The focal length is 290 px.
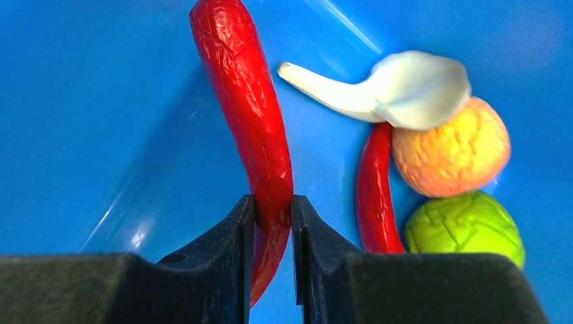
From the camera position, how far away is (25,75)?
0.143 meters

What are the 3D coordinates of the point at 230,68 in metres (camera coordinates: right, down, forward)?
(-0.023, -0.037, 0.113)

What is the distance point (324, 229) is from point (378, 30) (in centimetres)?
14.5

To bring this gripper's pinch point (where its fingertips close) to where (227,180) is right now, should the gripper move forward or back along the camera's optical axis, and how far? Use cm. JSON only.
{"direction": "forward", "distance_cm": 3.2}

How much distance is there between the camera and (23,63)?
0.466 feet

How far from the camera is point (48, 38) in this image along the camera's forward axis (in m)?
0.143

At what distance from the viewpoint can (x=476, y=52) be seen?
165mm

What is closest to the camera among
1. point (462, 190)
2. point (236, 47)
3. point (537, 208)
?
point (236, 47)

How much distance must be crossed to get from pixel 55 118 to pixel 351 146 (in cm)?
17.2

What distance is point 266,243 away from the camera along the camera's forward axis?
137 millimetres

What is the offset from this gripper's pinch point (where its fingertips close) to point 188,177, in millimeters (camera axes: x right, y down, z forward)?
(-53, -10, 25)

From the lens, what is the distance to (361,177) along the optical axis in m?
0.194

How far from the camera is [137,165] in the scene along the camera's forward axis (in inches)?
6.48

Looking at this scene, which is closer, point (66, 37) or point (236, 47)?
point (236, 47)

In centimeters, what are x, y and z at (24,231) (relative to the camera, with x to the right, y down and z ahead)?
(-14.1, 3.6, 15.5)

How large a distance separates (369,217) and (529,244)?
0.402 ft

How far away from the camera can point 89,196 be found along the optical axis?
6.32 inches

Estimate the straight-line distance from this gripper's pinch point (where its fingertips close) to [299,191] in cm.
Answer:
4.9

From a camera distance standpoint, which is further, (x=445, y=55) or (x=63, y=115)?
(x=445, y=55)

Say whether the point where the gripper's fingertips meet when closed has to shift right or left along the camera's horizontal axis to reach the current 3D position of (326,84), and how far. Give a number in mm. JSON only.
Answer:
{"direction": "right", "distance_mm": 29}

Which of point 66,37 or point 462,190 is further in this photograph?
point 462,190

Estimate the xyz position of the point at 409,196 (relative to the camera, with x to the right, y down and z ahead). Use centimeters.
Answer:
(9.1, 2.4, 22.1)

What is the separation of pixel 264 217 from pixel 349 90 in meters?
0.094

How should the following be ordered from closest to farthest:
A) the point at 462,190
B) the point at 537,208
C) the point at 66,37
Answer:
the point at 66,37 → the point at 462,190 → the point at 537,208

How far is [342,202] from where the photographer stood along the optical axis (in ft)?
0.676

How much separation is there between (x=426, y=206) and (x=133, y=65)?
0.664 feet

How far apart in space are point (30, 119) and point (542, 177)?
0.328 m
